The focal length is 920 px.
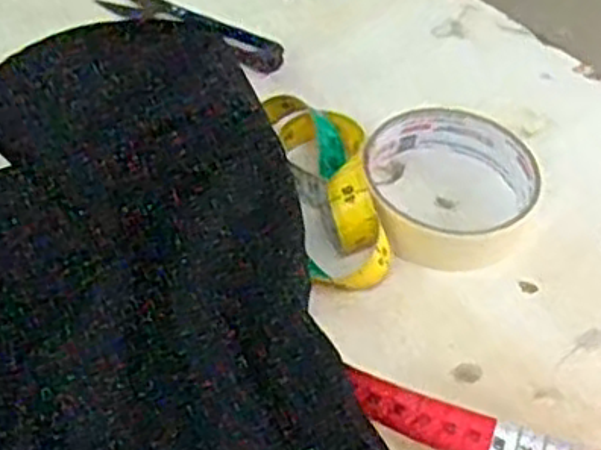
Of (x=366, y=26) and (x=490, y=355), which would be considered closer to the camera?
(x=490, y=355)

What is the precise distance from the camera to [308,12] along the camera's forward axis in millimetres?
531

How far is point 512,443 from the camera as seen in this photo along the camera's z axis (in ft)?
1.12

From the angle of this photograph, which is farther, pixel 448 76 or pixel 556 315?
pixel 448 76

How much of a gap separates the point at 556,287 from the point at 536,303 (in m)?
0.01

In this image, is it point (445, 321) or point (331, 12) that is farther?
point (331, 12)

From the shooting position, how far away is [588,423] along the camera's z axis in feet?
1.21

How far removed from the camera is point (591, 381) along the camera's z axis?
0.38 m

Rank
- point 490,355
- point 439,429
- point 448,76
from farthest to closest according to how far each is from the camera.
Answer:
point 448,76 > point 490,355 > point 439,429

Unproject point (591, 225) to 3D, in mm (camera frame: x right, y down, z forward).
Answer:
(138, 0, 437)

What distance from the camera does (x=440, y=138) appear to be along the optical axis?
0.46m

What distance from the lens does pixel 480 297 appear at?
406 mm

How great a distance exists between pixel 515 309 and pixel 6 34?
308 millimetres

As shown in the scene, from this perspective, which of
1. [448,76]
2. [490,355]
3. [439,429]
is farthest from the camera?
[448,76]

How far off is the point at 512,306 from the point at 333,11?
0.718 ft

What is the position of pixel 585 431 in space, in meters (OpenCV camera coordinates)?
(0.114, 0.083, 0.366)

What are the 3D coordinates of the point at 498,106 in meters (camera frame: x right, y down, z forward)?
(0.105, -0.063, 0.490)

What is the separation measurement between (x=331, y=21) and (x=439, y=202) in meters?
0.14

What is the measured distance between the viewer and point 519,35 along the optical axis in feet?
1.74

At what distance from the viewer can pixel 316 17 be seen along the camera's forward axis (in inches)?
20.80

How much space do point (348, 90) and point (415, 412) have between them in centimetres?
20.8

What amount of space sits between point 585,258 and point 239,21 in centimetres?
23.5

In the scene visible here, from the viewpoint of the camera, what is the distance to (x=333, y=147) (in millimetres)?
432
